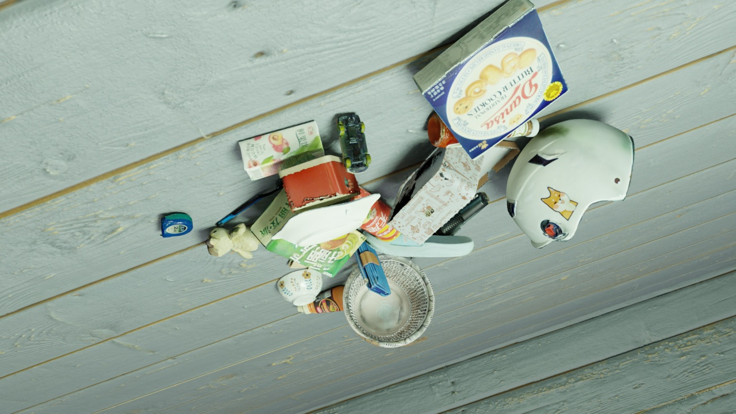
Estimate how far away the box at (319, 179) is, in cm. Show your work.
Edge pixels: (286, 198), (354, 175)
True size parallel to the image plane ≈ 11.4 cm
Size in the image = √((354 - 286)² + (198 - 175)²) = 72 px
Focal length ≈ 530 px
Distance from the camera = focal length · true size / size in the image = 530 · 11.4 / 72 = 83.9 cm
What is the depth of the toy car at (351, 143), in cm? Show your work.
Edge pixels: (346, 113), (358, 173)
True size parallel to the image plane ≈ 9.4 cm
Size in the image = √((358 - 346)² + (173 - 113)²) = 61 px
Distance from the camera = focal length · true size / size in the image = 530 · 9.4 / 61 = 81.7 cm
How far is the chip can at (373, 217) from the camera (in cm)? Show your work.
Edge pixels: (360, 186), (396, 238)
True size parallel to the image plane ≈ 12.3 cm
Size in the image = √((396 - 360)² + (238 - 186)²) = 63 px
Distance from the camera = focal length · true size / size in the image = 530 · 12.3 / 63 = 103.5 cm
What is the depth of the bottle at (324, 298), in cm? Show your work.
Edge pixels: (296, 306), (342, 301)
True size parallel to the image plane ≈ 12.4 cm
Size in the image = √((342 - 296)² + (306 - 301)²) = 46 px
Distance from the camera = focal length · true size / size in the image = 530 · 12.4 / 46 = 142.9 cm
